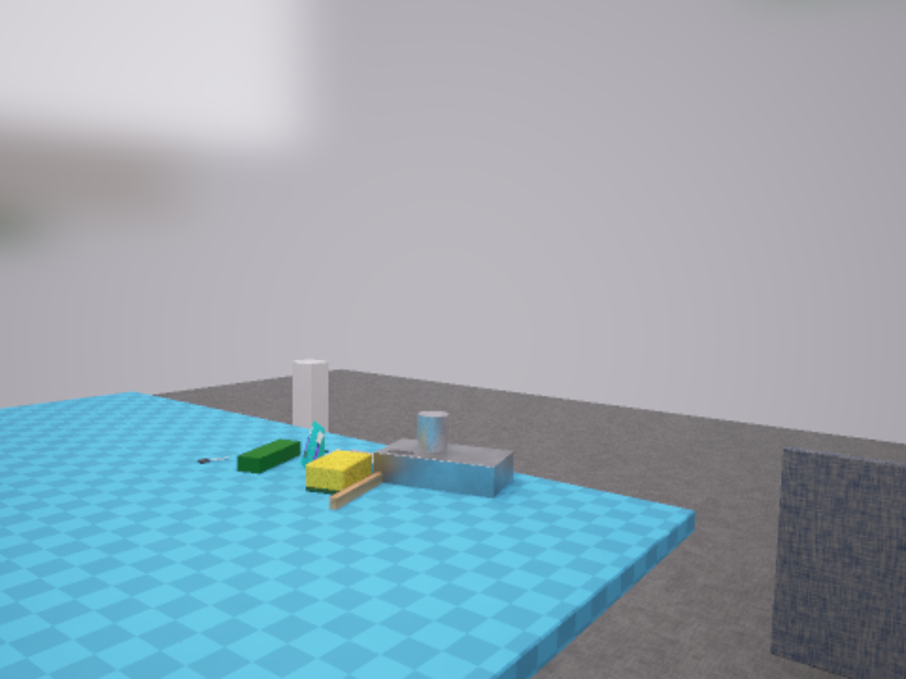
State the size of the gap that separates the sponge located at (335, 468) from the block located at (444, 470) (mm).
9
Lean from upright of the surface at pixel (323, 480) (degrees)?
0
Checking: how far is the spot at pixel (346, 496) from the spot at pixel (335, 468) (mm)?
51
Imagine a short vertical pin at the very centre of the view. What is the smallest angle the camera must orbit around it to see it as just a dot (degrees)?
85
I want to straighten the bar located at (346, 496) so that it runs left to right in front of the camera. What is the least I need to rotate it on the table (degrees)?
69
